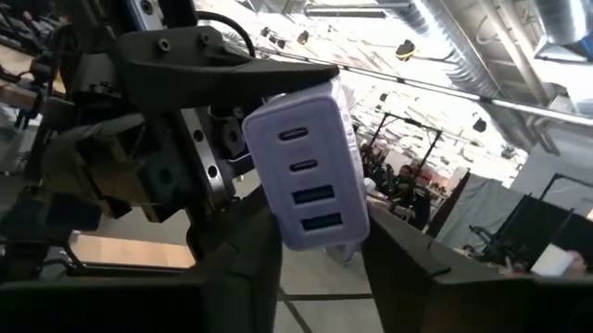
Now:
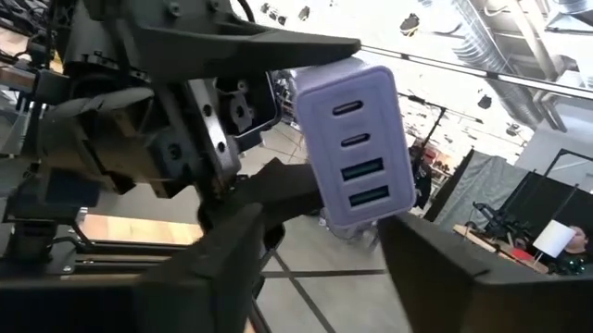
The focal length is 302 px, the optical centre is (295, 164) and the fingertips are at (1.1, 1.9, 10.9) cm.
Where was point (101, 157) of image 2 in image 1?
[97, 182]
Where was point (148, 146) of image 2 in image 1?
[138, 171]
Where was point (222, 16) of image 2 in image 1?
[213, 49]
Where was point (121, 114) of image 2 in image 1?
[114, 140]
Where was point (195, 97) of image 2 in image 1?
[186, 123]
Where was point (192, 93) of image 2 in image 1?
[183, 120]
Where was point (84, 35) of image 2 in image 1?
[93, 65]
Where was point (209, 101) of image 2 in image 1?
[200, 127]
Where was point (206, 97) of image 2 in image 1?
[197, 123]
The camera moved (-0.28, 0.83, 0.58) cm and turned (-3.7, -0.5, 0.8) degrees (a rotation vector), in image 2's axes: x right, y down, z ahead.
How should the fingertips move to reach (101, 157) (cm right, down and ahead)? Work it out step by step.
Same point in image 1: (97, 182)
Lens distortion: small
Without the rotation = (97, 182) rotated by (3.7, 0.5, -0.8) degrees = (101, 165)
Parallax in y = 165 - 157 = 8 px, too small to triangulate
Depth by eye ≈ 16.3 cm
Right of the camera = (x - centre x) * depth / focal length = (101 - 295) * 16.3 / 302 = -10.5 cm
Down from the camera = (y - centre y) * depth / focal length = (157 - 164) * 16.3 / 302 = -0.4 cm
From the fingertips = (right, down, depth) - fingertips = (-10.5, -0.4, 16.3) - (1.1, 1.9, 10.9) = (-11.6, -2.3, 5.4) cm
Is that point where the fingertips would close? no
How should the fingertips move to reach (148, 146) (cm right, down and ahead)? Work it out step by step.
Same point in image 1: (138, 171)
Lens distortion: small
Without the rotation = (138, 171) rotated by (3.7, 0.5, -0.8) degrees = (141, 154)
Parallax in y = 154 - 146 = 8 px, too small to triangulate
Depth by eye ≈ 13.7 cm
Right of the camera = (x - centre x) * depth / focal length = (148 - 295) * 13.7 / 302 = -6.7 cm
Down from the camera = (y - centre y) * depth / focal length = (146 - 164) * 13.7 / 302 = -0.8 cm
From the fingertips = (right, down, depth) - fingertips = (-6.7, -0.8, 13.7) - (1.1, 1.9, 10.9) = (-7.8, -2.7, 2.8) cm
Is that point where the fingertips would close? no
